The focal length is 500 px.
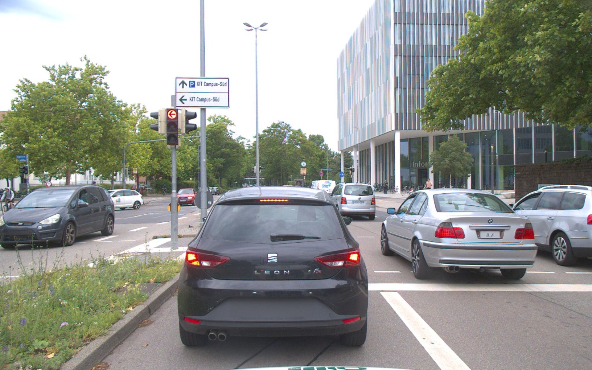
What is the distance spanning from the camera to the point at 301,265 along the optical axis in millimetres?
4040

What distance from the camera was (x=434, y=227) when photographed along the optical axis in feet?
24.4

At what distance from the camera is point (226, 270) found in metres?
4.05

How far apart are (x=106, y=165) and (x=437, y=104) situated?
159 ft

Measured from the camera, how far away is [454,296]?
6820 millimetres

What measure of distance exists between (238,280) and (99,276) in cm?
376

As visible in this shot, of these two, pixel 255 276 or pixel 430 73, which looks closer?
pixel 255 276

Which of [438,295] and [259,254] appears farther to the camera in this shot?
[438,295]

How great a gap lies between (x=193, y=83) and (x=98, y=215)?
16.3 ft

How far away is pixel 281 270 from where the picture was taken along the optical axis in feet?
13.3

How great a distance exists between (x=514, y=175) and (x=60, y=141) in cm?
3413

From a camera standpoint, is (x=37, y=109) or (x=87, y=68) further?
(x=87, y=68)

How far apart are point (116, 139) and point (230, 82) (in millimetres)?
35013

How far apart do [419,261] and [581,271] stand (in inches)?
122

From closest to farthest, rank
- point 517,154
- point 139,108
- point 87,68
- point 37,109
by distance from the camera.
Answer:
1. point 37,109
2. point 87,68
3. point 517,154
4. point 139,108

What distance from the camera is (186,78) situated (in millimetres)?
16002

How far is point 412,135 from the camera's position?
74.6 meters

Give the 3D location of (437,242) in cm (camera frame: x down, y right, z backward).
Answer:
(84, 198, -720)

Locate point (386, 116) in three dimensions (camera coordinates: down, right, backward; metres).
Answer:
(-8.69, 11.85, -68.91)

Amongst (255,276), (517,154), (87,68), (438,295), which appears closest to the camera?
(255,276)

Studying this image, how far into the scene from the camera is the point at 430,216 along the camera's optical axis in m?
8.30

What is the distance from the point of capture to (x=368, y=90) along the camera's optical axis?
79.2 metres

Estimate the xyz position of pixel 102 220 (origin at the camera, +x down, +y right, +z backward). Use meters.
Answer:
(1.18, -6.34, -15.90)
